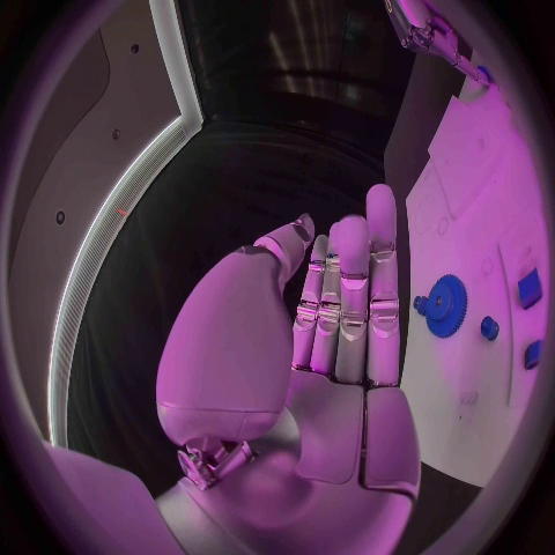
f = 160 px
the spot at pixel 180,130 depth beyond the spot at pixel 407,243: 77 cm.
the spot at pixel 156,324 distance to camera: 58 cm.
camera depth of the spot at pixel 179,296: 62 cm.
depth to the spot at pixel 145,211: 83 cm.
